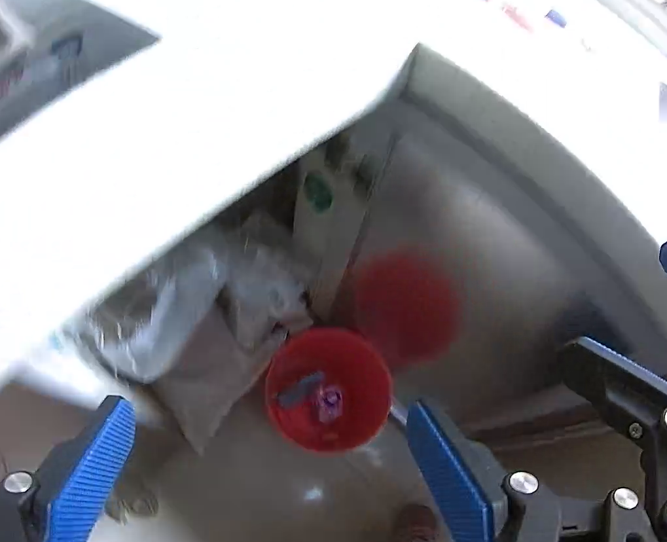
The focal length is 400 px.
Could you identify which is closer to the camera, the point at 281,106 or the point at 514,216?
the point at 281,106

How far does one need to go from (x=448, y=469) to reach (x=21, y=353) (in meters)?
0.188

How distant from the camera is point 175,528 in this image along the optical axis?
2.219 ft

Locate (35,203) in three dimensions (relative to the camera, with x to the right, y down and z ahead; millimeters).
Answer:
(-128, -31, 136)

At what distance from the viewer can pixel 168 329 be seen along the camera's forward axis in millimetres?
408

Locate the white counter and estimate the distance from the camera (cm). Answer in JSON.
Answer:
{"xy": [105, 158], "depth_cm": 15.1}

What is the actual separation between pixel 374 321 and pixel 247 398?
1.232 feet

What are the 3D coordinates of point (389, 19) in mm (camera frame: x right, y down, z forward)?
(45, -172, 235)

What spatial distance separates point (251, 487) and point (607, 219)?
2.640ft

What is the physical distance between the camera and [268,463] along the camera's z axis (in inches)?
30.70

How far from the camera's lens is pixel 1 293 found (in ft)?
0.387

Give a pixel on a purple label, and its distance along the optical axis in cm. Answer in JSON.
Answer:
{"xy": [330, 398], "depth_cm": 80.7}

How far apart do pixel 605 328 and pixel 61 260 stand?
378mm

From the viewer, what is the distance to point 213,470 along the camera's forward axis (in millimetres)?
750

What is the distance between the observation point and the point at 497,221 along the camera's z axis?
1.018 ft

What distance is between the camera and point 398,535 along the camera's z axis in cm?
74.3

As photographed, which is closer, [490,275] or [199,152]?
[199,152]

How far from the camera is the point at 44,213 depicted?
5.32 inches

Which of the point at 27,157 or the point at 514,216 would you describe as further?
the point at 514,216
